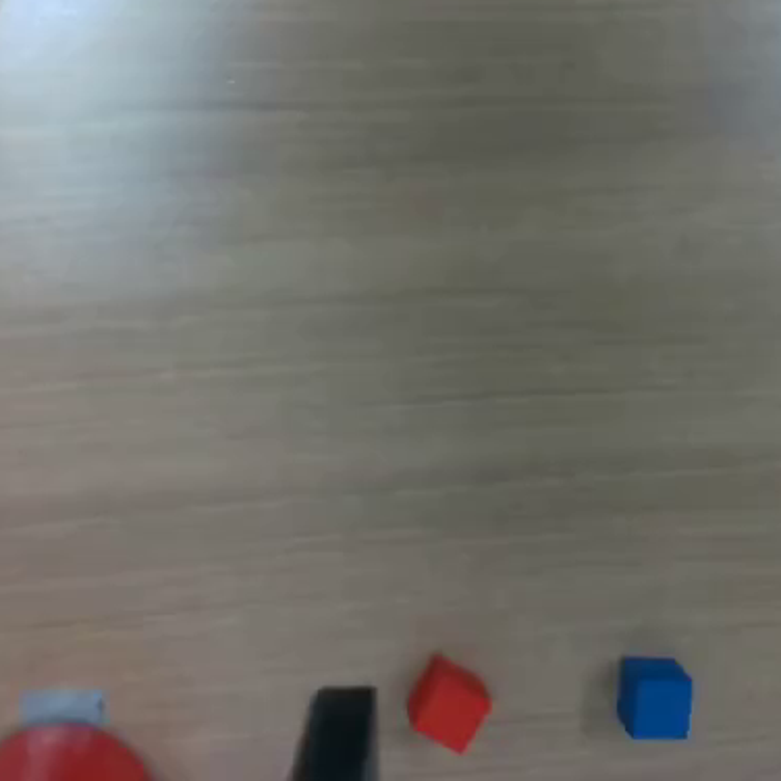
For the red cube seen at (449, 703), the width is 3 centimetres.
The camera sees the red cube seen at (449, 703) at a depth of 53 centimetres.
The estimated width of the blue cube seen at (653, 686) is 3 centimetres.
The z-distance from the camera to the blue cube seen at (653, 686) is 54 centimetres.
